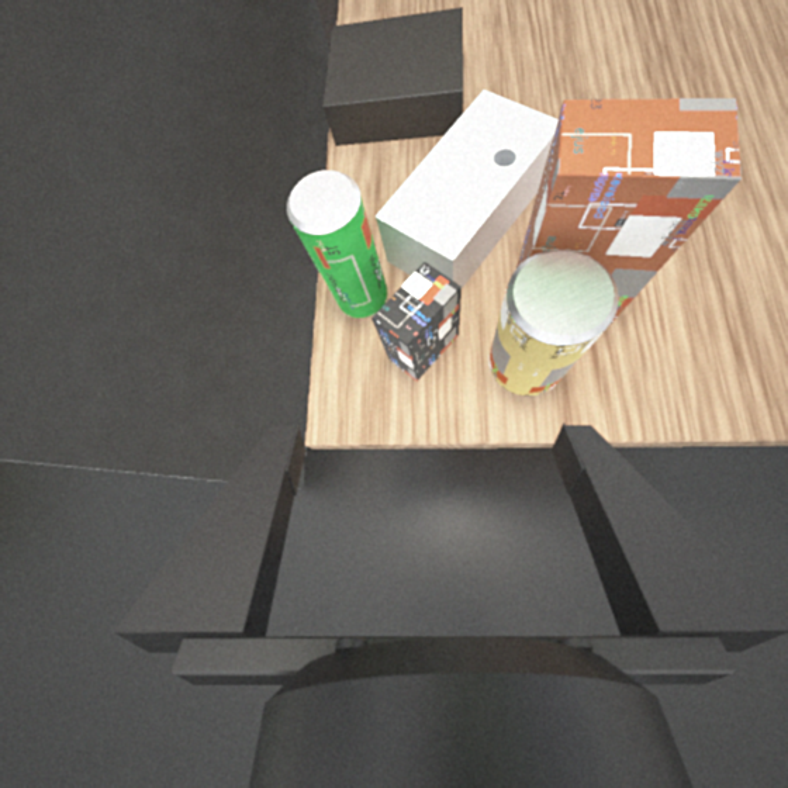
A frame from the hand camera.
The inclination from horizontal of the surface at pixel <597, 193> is 90°.
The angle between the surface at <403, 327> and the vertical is 90°.
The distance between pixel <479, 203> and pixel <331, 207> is 137 millimetres.
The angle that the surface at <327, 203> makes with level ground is 0°.
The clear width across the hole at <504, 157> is 20 millimetres.
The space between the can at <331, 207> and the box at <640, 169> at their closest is 121 millimetres.
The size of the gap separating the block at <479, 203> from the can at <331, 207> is 20 millimetres.
